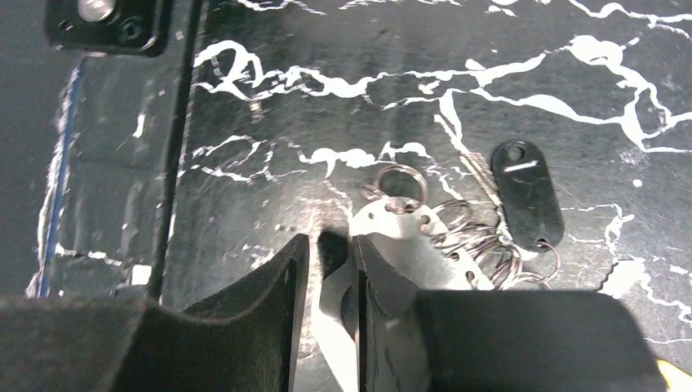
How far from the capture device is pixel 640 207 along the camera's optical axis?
0.144 metres

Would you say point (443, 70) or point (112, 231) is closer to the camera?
point (443, 70)

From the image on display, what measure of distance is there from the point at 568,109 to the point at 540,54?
1.05 inches

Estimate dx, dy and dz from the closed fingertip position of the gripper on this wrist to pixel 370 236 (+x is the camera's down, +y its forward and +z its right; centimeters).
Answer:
(-0.1, 1.3, 1.9)

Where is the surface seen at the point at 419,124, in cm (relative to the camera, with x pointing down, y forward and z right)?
(-3.4, 16.0, 3.3)

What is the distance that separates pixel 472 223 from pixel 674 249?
7.9 centimetres

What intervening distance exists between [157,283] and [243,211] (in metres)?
0.062

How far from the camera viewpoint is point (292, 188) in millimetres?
170

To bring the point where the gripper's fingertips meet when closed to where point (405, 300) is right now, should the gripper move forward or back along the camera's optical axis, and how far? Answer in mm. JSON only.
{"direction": "back", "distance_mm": 72}

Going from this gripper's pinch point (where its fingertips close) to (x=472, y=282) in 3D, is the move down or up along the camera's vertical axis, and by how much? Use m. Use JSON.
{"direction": "down", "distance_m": 0.018}

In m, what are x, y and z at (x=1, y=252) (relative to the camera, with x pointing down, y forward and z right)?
(0.030, 0.197, -0.195)

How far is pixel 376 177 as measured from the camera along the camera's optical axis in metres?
0.163

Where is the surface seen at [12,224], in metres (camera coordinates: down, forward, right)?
(0.014, 0.197, -0.188)

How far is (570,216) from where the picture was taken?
5.85 inches

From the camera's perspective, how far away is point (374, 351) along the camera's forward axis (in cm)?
8.0

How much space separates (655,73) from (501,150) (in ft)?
0.224

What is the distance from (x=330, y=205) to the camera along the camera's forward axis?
0.166m

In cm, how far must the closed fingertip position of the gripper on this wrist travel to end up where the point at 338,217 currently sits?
1.9

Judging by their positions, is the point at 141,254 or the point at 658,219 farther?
the point at 141,254

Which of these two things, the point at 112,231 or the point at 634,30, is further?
the point at 112,231

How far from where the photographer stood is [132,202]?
0.612ft

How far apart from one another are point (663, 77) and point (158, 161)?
0.768 ft

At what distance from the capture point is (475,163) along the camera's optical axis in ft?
0.509

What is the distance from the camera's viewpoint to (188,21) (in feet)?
0.598

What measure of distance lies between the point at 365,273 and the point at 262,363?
37 millimetres
